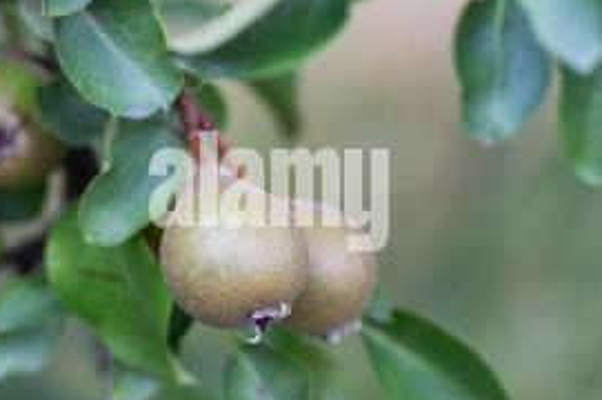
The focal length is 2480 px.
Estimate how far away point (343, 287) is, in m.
0.591
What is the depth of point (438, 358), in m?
0.667
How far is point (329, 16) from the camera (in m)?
0.665
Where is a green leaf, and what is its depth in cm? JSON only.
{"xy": [289, 12], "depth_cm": 65.9}
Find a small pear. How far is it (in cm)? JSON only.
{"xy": [232, 256], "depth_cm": 54.9}
